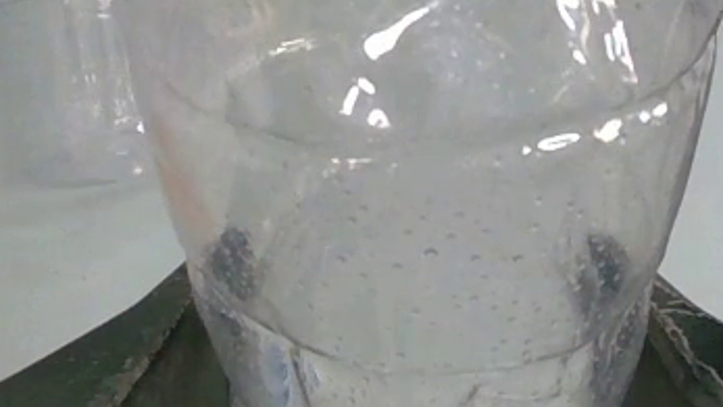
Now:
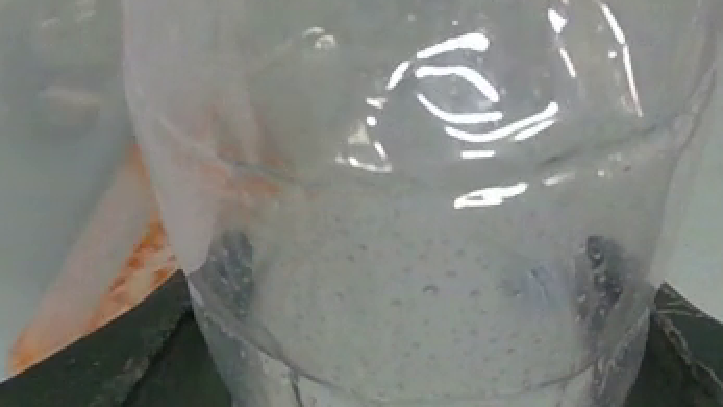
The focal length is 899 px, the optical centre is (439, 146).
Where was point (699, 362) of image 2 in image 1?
on the gripper
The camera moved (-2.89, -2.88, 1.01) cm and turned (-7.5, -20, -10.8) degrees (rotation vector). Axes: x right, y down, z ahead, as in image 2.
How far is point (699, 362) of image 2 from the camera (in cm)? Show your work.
Match in image 1: it moves with the camera, so can't triangulate
Estimated depth ≈ 9.1 cm
